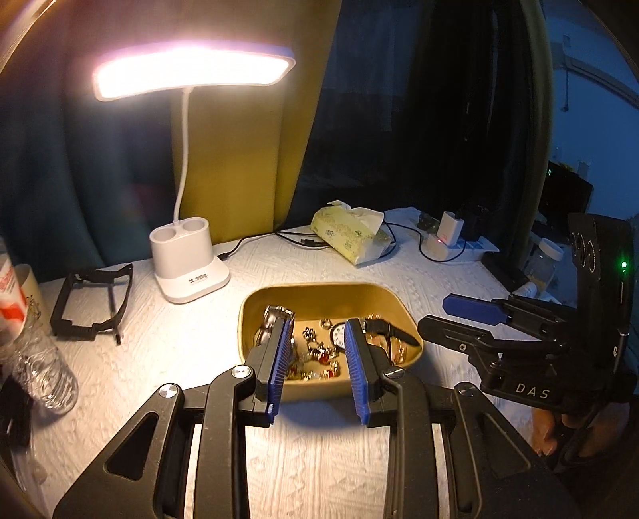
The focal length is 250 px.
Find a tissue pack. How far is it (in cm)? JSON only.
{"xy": [349, 235], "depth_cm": 38.1}
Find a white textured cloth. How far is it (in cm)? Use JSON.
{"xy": [311, 459], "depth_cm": 15.2}
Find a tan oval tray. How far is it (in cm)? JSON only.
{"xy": [383, 297], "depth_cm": 26.8}
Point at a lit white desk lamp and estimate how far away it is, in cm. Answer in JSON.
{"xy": [190, 265], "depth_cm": 31.2}
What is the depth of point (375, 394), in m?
0.072
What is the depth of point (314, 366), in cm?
22.8
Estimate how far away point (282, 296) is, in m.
0.258
